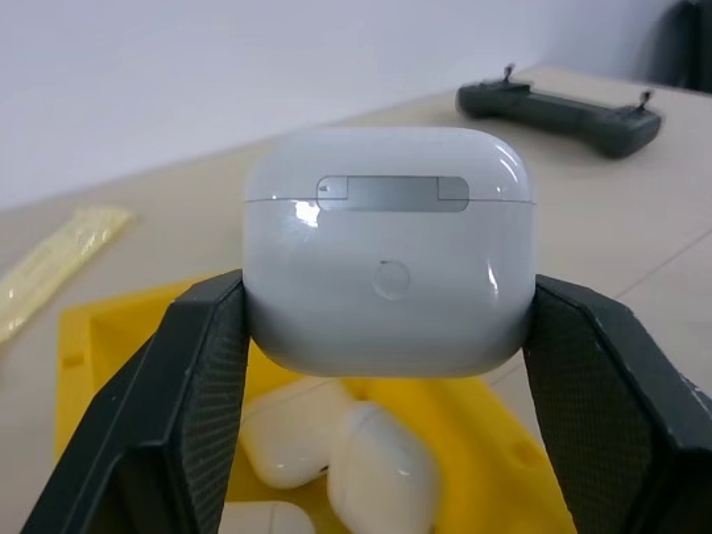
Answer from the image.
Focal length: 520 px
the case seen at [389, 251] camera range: 8.7 centimetres
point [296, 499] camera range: 20.9 centimetres
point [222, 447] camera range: 7.5 centimetres
